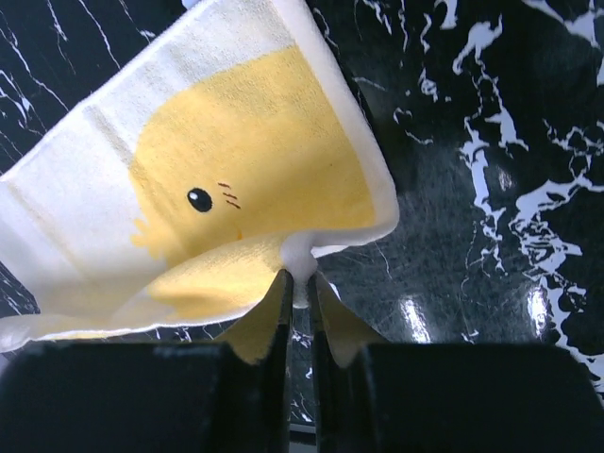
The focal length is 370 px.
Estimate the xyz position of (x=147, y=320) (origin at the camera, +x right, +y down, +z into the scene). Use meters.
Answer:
(-0.120, 0.068, 0.280)

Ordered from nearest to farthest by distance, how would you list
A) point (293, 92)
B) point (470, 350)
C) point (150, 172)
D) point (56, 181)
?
1. point (470, 350)
2. point (293, 92)
3. point (150, 172)
4. point (56, 181)

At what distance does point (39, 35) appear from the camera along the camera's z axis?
229 mm

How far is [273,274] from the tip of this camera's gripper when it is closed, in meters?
0.026

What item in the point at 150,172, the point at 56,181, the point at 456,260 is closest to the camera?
the point at 456,260

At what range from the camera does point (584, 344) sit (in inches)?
8.05

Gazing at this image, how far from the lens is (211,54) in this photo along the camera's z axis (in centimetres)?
19.2

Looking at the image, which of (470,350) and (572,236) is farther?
(572,236)

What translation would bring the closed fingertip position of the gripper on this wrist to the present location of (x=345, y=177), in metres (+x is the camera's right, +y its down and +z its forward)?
(0.023, -0.048, 0.051)

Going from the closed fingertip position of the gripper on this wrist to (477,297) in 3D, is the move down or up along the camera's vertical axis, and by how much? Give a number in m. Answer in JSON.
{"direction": "down", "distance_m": 0.020}

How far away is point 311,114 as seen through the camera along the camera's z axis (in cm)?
18.8

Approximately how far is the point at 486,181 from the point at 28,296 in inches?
21.20

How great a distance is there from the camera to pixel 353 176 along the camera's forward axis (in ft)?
0.648

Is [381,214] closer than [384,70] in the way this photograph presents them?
No

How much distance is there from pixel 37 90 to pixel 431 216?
0.912 ft

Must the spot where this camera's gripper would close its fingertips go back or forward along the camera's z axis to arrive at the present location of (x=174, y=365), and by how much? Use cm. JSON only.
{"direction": "back", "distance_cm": 11.6}

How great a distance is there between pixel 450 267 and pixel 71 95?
0.268 m

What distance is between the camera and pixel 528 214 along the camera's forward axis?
177mm

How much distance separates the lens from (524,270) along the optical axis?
7.63 inches

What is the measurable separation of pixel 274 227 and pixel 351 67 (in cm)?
10.9

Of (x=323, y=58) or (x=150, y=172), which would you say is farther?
(x=150, y=172)

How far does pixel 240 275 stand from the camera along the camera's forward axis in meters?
0.191

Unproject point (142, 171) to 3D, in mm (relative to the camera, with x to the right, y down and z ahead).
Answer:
(-115, -42, 259)

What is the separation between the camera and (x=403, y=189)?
194 mm

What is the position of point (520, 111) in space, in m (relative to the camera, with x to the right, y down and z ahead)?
(0.091, -0.050, 0.155)

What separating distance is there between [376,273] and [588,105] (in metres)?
0.135

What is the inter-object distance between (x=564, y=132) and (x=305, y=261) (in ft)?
0.398
